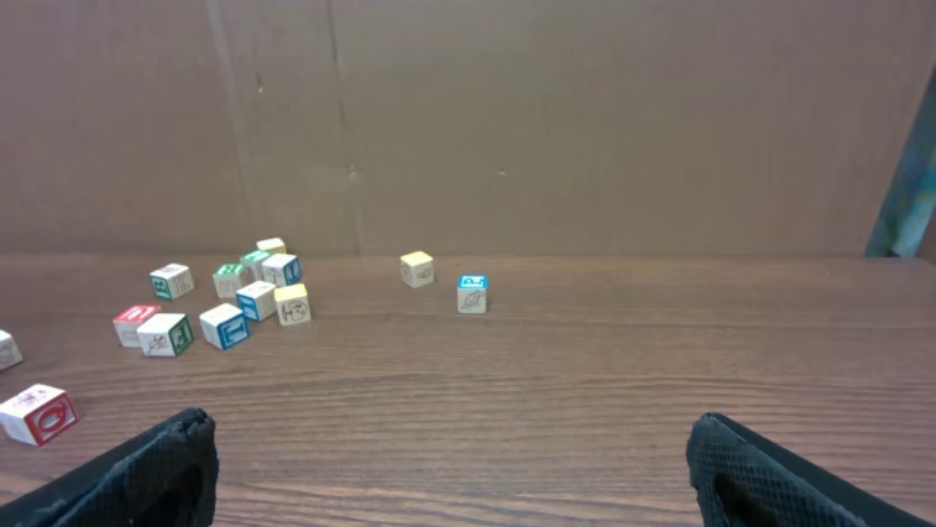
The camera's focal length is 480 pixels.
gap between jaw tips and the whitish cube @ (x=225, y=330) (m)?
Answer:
Around 0.427 metres
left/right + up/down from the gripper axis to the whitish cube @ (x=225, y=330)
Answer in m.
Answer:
0.231 metres left, 0.177 metres down
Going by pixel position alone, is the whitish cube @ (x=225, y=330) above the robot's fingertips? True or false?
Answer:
True
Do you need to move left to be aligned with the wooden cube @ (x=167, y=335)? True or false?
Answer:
True
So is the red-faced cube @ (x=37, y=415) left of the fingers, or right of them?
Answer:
Left
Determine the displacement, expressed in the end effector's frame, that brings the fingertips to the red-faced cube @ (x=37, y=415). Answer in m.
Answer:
0.311 metres left, 0.172 metres down, 0.190 metres forward
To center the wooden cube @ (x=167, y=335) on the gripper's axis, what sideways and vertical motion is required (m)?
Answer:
0.276 metres left, 0.172 metres down
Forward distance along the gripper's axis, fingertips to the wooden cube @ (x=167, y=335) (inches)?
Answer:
Around 11.6 inches
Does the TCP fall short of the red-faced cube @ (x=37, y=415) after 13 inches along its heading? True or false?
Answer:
False
